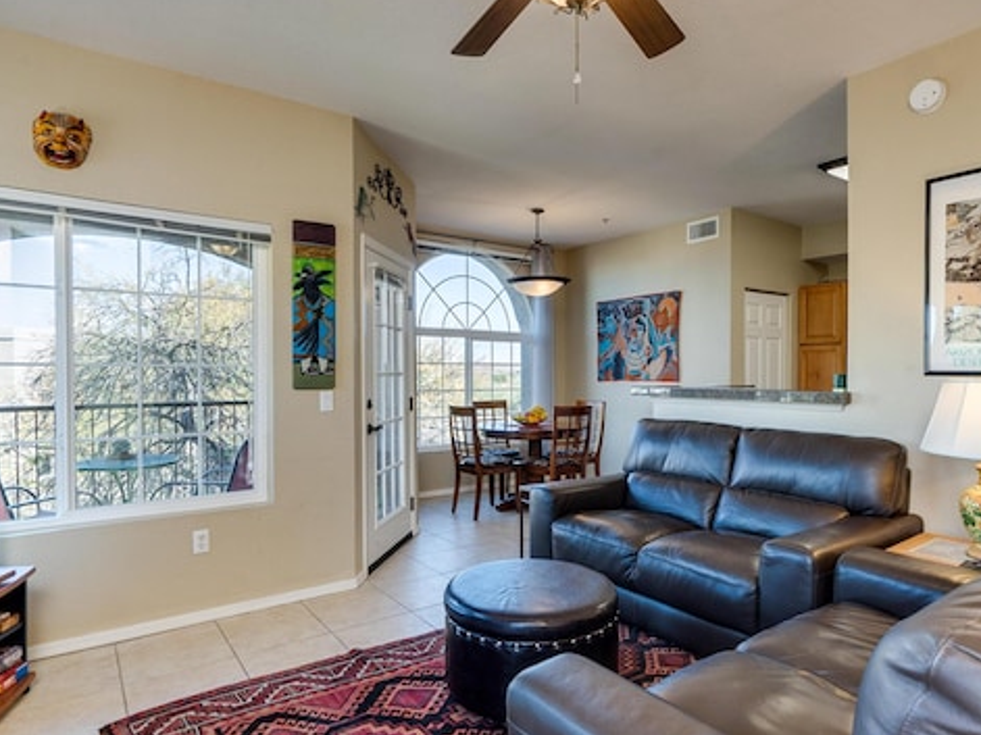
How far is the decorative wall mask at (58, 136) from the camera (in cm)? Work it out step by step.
Opposite edges: (31, 139), (93, 139)
True size ≈ 26.8 cm
Size in pixels = 93 − 31 = 62 px
Focal length ≈ 590 px
Depth = focal length × true size ÷ size in pixels = 590 × 26.8 ÷ 62 = 255.0 cm
